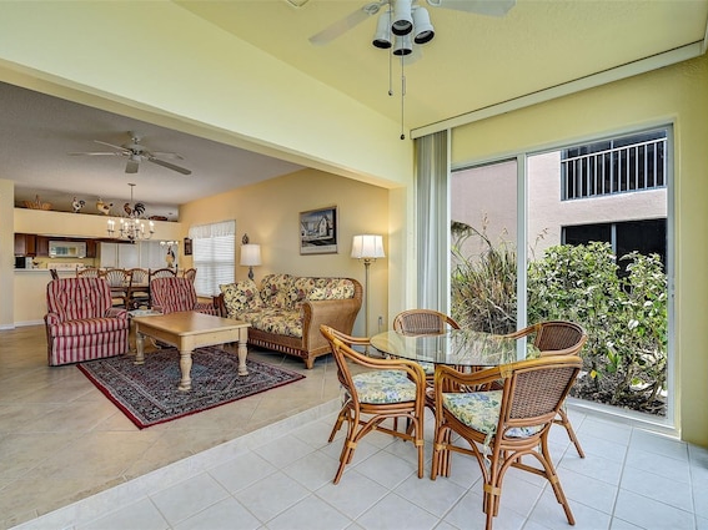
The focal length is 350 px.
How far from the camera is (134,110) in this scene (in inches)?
87.9

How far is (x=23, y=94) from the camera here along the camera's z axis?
10.6 ft

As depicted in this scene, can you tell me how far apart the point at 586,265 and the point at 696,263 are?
737mm

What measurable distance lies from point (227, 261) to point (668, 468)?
718cm

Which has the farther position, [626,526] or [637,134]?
[637,134]

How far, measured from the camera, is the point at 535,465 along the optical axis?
7.39 ft

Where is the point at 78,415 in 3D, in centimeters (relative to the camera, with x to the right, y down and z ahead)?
(-212, 116, 269)

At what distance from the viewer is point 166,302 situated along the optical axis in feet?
17.7

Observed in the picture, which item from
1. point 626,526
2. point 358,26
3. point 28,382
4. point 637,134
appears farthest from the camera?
point 28,382

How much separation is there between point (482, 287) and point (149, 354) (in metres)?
4.16

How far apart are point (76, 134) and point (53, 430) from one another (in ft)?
11.4

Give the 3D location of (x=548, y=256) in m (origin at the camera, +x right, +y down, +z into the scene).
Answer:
(1.87, -0.08, 3.31)

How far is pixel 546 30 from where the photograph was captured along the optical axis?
2.33 m

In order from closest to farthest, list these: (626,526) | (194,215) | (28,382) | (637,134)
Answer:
1. (626,526)
2. (637,134)
3. (28,382)
4. (194,215)

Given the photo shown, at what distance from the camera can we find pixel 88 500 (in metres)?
1.77

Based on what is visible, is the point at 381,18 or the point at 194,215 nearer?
the point at 381,18

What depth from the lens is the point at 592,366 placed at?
3071mm

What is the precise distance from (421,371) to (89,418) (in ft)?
8.32

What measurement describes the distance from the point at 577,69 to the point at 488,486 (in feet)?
10.2

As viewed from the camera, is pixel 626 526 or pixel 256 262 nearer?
pixel 626 526

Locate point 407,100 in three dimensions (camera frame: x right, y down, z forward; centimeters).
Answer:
(52, -160, 336)

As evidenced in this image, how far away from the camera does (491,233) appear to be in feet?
12.1

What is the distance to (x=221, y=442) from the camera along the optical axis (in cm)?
231
